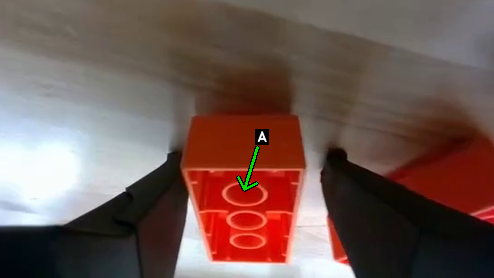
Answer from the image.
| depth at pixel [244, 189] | 9 centimeters. |
